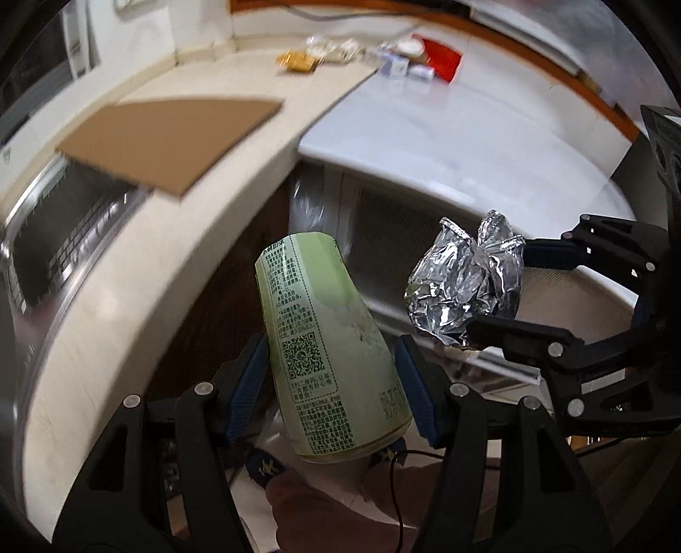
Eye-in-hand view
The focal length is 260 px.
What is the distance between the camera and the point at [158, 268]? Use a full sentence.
The estimated depth of the point at [158, 268] from the camera is 16 cm.

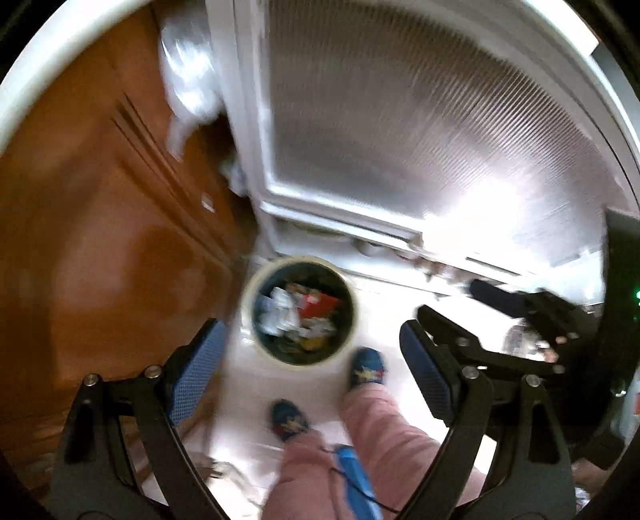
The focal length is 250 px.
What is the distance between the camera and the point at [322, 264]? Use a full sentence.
The estimated depth of the point at [322, 264] from the camera is 56 cm.

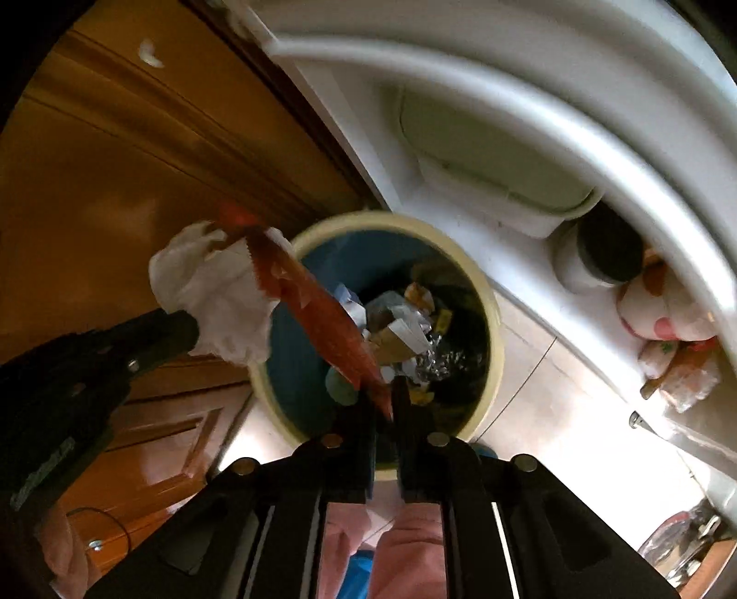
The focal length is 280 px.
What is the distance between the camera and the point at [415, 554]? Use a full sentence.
The estimated depth of the point at [415, 554] from the camera is 27 cm.

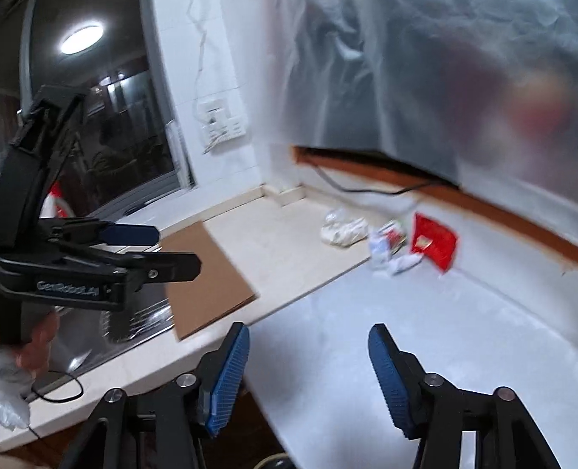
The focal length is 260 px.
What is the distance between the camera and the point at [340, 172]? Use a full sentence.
The estimated depth of the point at [340, 172] from the camera is 74 cm.

